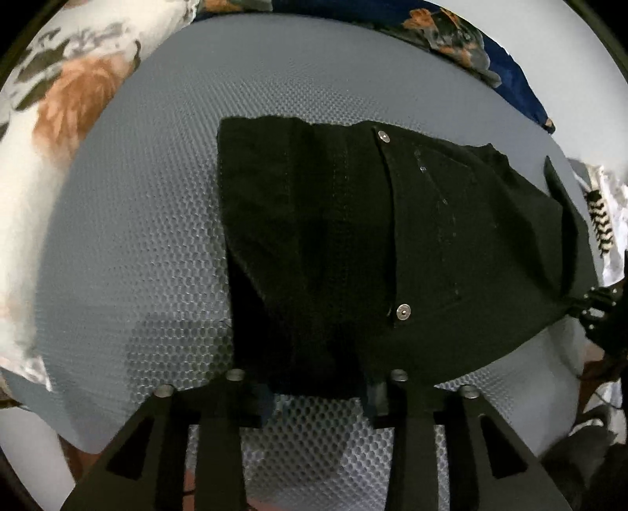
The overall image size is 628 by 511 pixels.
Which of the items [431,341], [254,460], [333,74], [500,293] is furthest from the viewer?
[333,74]

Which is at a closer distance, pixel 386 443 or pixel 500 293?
pixel 386 443

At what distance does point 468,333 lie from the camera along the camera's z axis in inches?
5.81

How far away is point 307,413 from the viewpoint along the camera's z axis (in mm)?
125

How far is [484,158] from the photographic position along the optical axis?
0.664 feet

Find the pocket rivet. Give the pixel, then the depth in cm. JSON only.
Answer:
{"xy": [403, 312], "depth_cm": 13.9}

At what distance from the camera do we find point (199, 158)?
155 mm

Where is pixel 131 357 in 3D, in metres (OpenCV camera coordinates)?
(-0.117, 0.059, 0.113)

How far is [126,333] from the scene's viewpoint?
0.116 m

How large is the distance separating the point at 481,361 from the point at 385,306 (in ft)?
0.351

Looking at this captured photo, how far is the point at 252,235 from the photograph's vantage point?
0.122m

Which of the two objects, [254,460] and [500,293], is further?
[500,293]

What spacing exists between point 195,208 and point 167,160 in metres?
0.055

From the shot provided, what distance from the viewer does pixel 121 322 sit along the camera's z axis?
0.117m

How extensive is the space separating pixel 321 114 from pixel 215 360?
0.692 ft

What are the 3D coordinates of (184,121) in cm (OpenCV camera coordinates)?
(-11.4, -12.6, 16.1)

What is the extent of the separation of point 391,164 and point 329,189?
0.178ft

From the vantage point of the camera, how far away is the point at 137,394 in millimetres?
107
